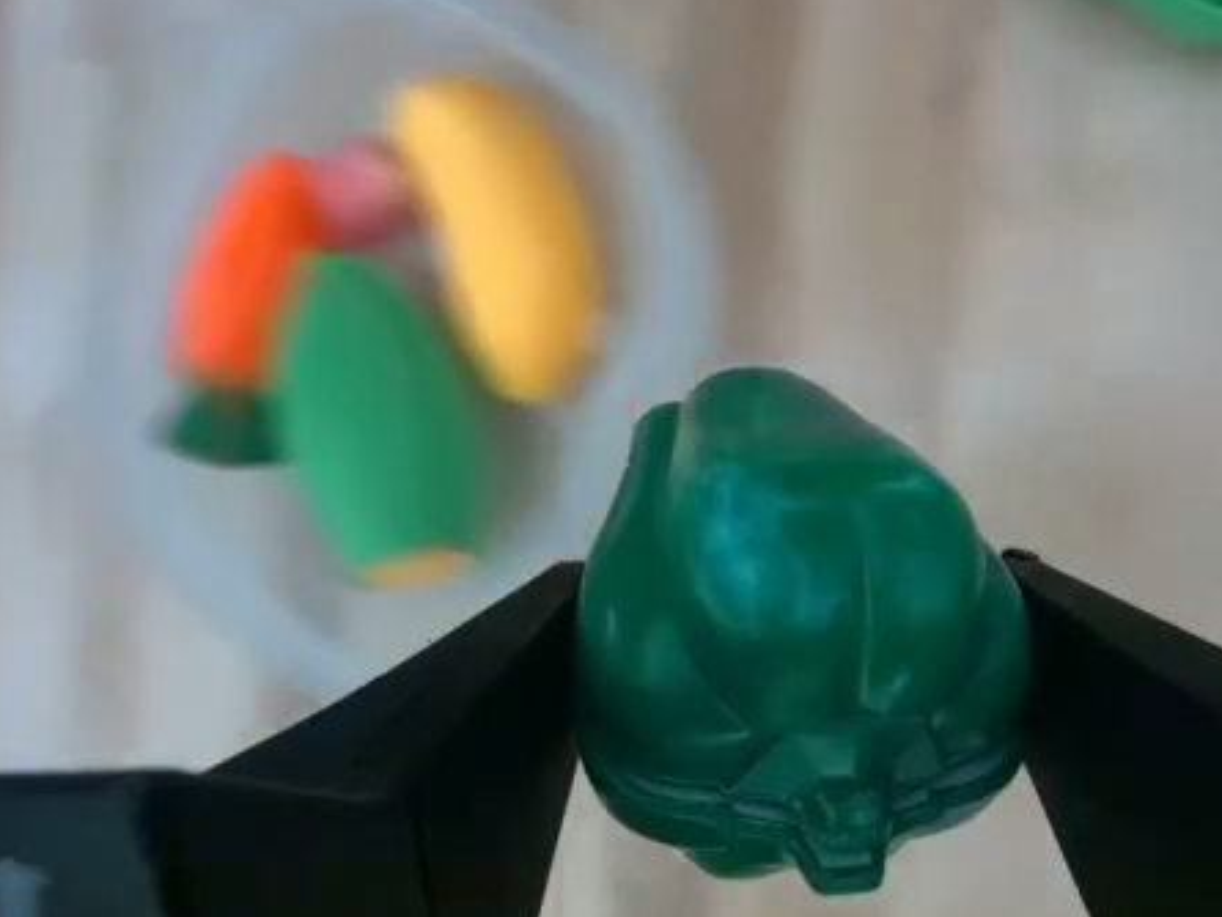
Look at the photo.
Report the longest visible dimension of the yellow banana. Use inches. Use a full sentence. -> From one end to the other, the yellow banana is roughly 3.2 inches.
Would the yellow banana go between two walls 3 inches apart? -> yes
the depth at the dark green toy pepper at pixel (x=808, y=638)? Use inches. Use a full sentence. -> The distance from the camera to the dark green toy pepper at pixel (x=808, y=638) is 3.0 inches.
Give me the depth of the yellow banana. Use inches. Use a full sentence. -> The distance between the lens and the yellow banana is 8.5 inches.
